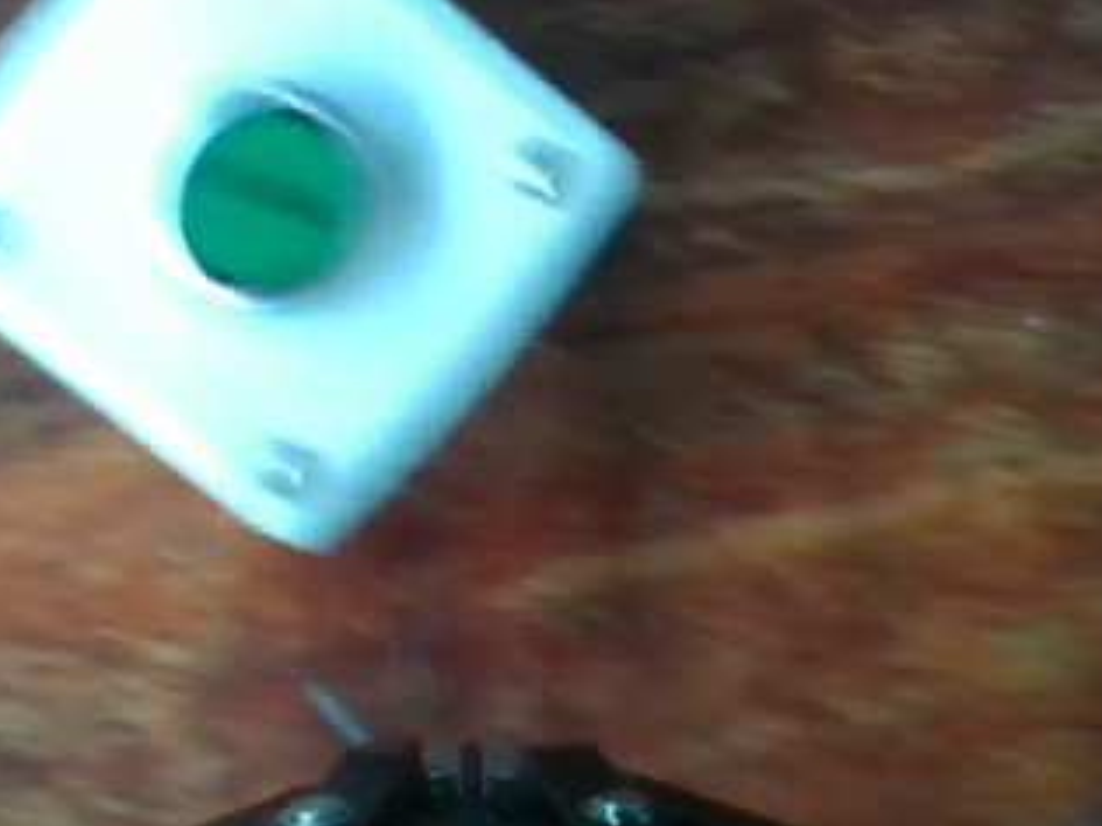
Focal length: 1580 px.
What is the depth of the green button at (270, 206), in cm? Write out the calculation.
Actual size ≈ 2.3 cm
Edges: (231, 285), (314, 120)
Apparent size = √((314 − 231)² + (285 − 120)²) = 185 px
Depth = focal length × actual size ÷ apparent size = 1580 × 2.3 ÷ 185 = 19.6 cm
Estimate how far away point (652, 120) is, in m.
0.283
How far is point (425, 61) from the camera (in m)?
0.205
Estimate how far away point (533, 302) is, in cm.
21.1
